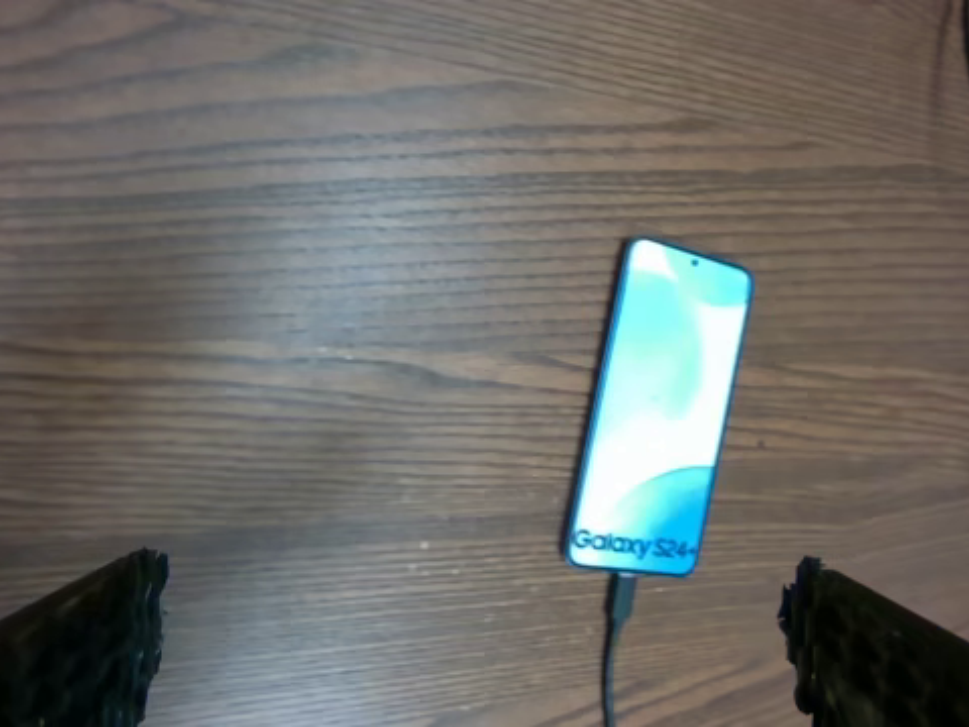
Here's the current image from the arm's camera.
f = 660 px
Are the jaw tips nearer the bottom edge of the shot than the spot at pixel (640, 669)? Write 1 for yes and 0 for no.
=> 0
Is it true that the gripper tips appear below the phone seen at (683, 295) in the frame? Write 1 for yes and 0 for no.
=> 1
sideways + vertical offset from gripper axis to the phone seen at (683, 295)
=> 0.095 m right and 0.036 m down
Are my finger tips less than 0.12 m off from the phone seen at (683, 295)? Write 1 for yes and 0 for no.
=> 0
